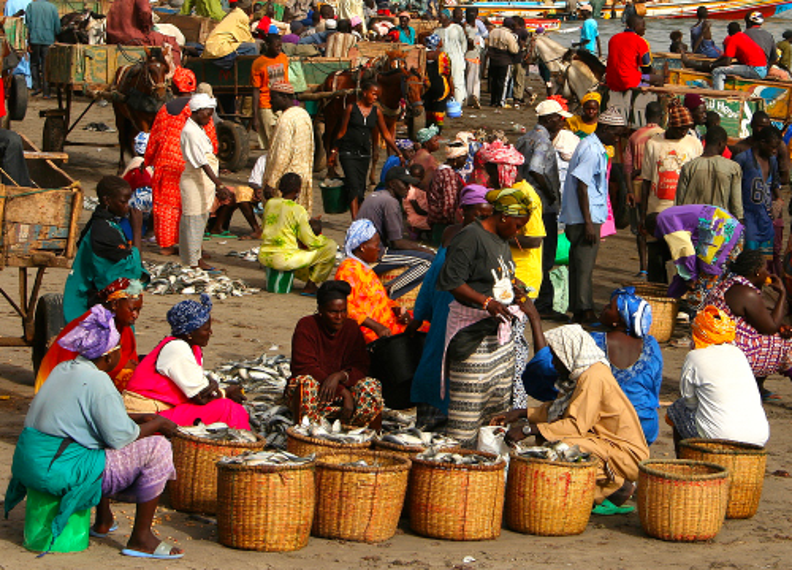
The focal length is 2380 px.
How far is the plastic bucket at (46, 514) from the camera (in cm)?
993.7
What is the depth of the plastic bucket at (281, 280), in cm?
2284.4
